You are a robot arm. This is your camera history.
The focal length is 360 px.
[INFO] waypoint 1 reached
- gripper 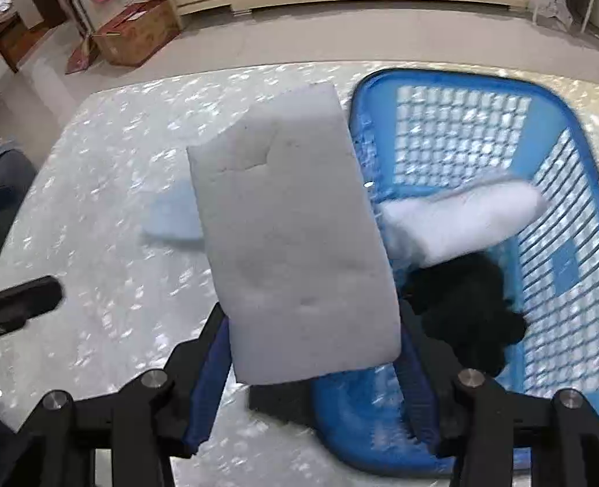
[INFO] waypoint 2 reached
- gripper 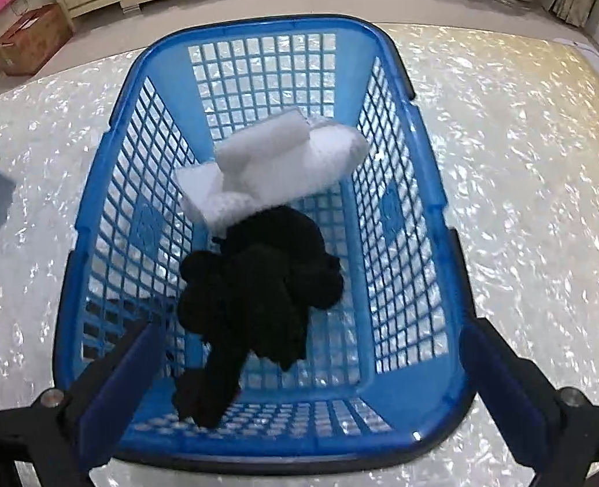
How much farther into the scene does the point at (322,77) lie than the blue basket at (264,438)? Approximately 13.6 centimeters.
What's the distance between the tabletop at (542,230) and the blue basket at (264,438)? Around 30.2 centimeters, point to point.
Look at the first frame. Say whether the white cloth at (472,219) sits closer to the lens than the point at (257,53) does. yep
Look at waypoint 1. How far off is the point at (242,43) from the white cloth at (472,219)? Around 140.7 centimeters, point to point.
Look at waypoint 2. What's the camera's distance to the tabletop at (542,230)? Roughly 27.8 centimeters from the viewpoint.
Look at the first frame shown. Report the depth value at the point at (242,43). The point at (242,43) sits about 129.7 centimeters away.
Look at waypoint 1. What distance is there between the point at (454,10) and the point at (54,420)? That's roughly 173.0 centimeters.
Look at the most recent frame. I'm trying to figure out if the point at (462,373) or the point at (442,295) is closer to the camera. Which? It looks like the point at (462,373) is nearer.
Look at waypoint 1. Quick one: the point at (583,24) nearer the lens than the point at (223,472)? nope
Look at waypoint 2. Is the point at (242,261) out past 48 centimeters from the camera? nope
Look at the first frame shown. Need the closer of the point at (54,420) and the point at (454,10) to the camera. The point at (54,420) is nearer.
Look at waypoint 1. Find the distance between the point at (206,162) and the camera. I'd estimate 10.8 centimeters.
